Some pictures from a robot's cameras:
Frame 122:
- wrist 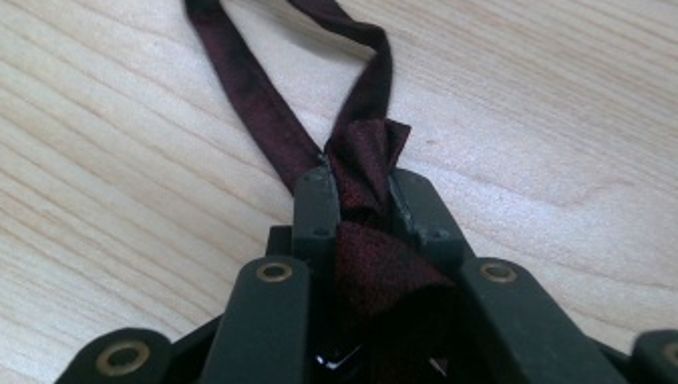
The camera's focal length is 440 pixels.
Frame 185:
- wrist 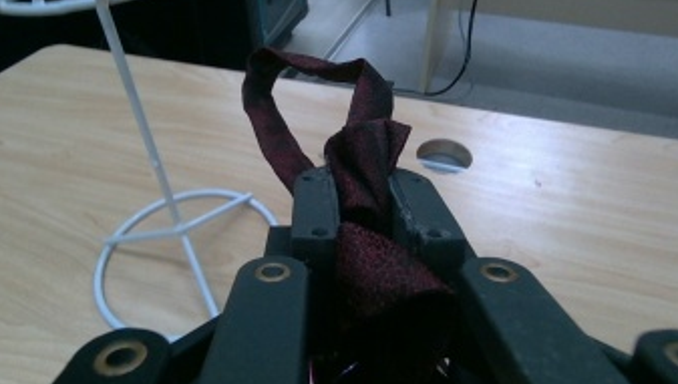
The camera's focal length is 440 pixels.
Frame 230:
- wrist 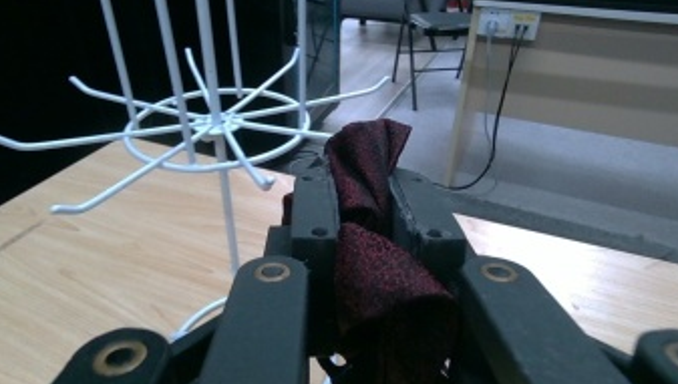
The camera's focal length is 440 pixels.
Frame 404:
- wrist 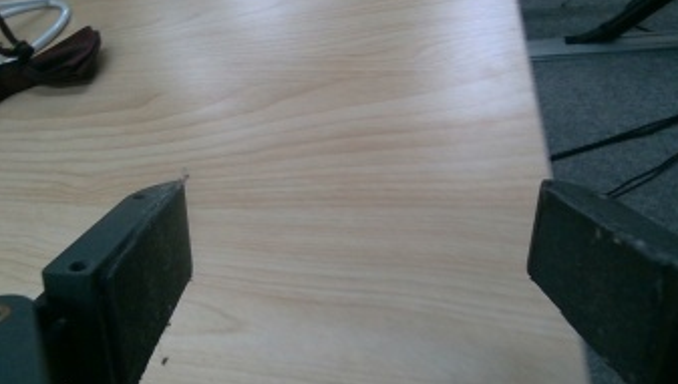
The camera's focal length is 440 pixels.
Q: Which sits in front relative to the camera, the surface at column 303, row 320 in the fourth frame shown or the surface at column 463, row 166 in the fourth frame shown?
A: The surface at column 303, row 320 in the fourth frame shown
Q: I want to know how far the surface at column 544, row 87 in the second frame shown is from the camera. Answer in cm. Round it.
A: 167 cm
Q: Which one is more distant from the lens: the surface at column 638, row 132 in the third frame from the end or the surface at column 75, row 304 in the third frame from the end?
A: The surface at column 638, row 132 in the third frame from the end
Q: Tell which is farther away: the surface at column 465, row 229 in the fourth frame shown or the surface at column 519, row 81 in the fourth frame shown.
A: The surface at column 519, row 81 in the fourth frame shown
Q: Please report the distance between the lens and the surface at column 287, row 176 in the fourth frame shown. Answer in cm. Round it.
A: 19 cm
